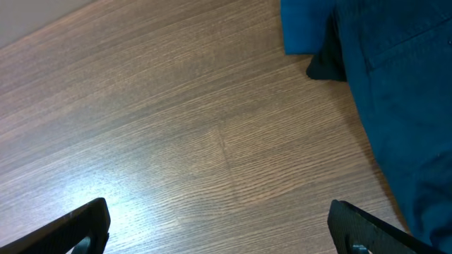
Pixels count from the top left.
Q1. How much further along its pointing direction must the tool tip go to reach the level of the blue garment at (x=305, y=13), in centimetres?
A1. 24.2 cm

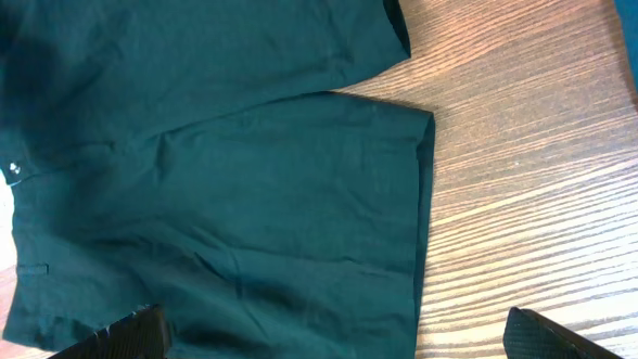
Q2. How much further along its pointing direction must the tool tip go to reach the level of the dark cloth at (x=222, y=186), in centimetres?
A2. 26.0 cm

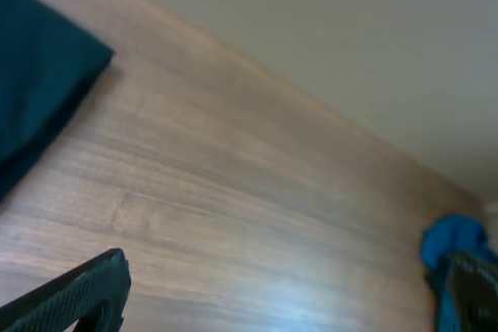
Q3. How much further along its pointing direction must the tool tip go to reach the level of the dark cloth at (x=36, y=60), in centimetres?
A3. 25.3 cm

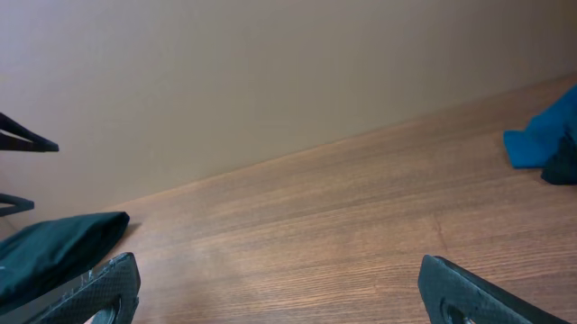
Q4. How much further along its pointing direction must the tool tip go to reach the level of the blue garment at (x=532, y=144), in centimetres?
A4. 27.7 cm

